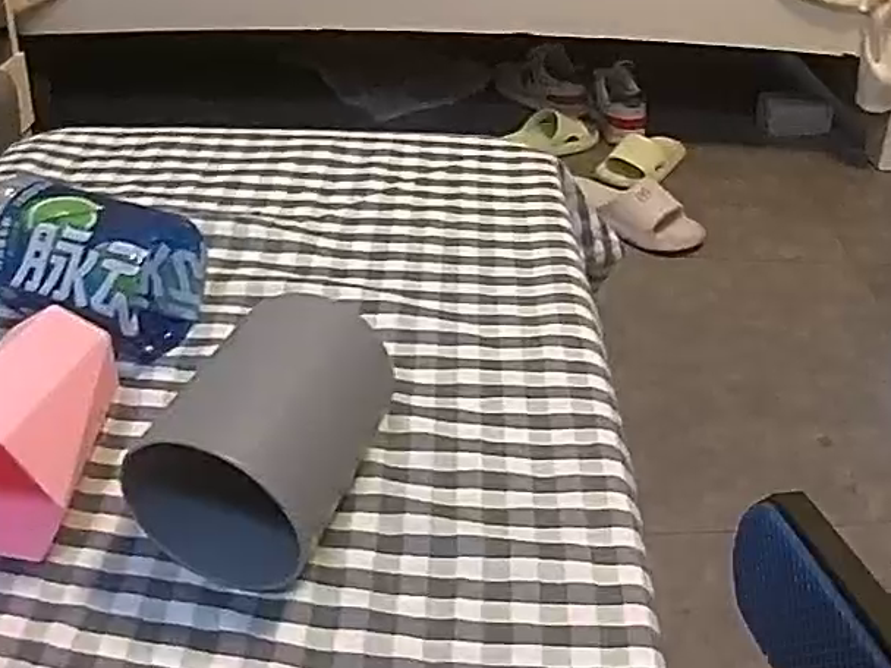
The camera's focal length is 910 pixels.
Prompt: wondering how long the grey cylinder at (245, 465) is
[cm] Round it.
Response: 12 cm.

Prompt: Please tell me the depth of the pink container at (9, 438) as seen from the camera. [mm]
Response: 293 mm.

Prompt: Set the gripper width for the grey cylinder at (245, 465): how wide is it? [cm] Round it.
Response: 7 cm.

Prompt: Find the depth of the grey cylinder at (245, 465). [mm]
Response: 277 mm.

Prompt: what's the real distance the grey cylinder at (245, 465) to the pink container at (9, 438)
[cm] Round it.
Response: 9 cm.

